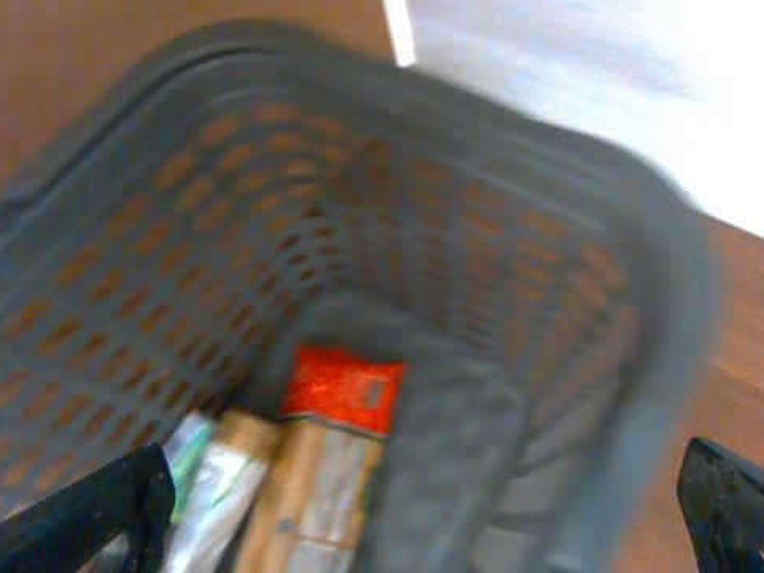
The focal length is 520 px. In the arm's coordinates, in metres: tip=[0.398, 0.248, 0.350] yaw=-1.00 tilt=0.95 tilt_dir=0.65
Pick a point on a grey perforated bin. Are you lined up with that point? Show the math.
Grey perforated bin: pixel (280, 177)
Spot straight below the gripper: (472, 539)
Offset right in the picture ≈ -0.123 m
Offset up in the picture ≈ 0.221 m
Picture right, in the arm's axes = (cos(yaw), sin(yaw)) = (cos(-1.00), sin(-1.00)) = (0.540, -0.841)
Picture up, in the arm's axes = (-sin(yaw), cos(yaw)) = (0.841, 0.540)
Move = offset right × picture right + offset up × picture up = -0.123 × (0.540, -0.841) + 0.221 × (0.841, 0.540) = (0.119, 0.223) m
New position = tip + move = (0.398, 0.248) + (0.119, 0.223) = (0.517, 0.471) m
Length of the move = √(0.119² + 0.223²) = 0.253 m
Lined up (within 0.02 m)? 0.253 ≥ 0.02, so no
